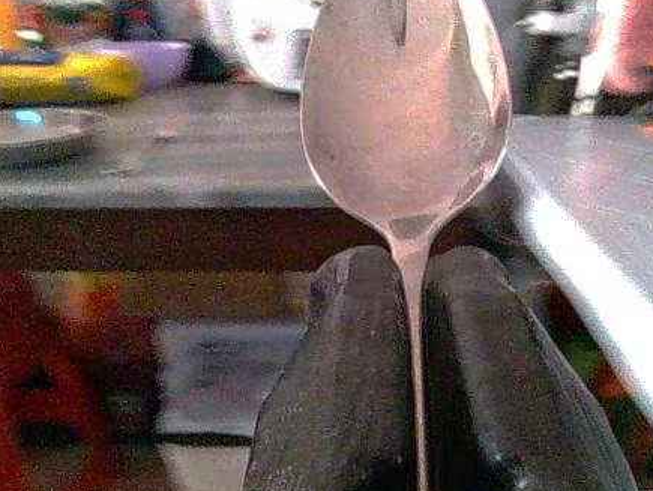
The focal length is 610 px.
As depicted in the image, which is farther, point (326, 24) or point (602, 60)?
point (602, 60)

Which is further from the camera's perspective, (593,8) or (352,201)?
(593,8)

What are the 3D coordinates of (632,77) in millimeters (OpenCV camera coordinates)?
(380, -209, 738)

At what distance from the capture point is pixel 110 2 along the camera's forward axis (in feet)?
3.55

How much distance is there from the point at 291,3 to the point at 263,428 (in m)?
0.93

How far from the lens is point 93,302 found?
1173 millimetres

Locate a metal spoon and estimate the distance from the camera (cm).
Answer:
(403,75), 11.6 cm

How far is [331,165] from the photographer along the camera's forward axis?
121 millimetres

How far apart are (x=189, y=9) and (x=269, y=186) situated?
0.69m

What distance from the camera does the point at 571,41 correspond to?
874 mm

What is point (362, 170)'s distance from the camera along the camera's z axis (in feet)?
0.39

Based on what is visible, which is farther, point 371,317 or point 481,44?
point 481,44

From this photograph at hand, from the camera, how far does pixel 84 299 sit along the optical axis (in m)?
1.17

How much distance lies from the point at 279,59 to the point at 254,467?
2.868ft

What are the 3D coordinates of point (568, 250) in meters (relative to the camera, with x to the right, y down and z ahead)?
(0.172, 0.003, 0.424)

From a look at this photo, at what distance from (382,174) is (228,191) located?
431 mm

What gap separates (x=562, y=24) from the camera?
34.10 inches

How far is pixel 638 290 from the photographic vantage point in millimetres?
346
